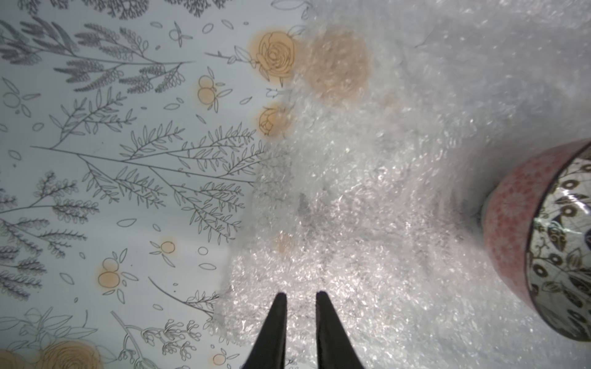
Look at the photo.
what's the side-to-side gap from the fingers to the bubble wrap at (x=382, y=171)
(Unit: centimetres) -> Right by 6.2 cm
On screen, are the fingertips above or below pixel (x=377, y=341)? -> Above
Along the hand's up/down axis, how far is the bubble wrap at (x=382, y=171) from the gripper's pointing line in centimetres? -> Up by 2.6 cm
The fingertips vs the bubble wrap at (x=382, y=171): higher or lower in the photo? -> Lower
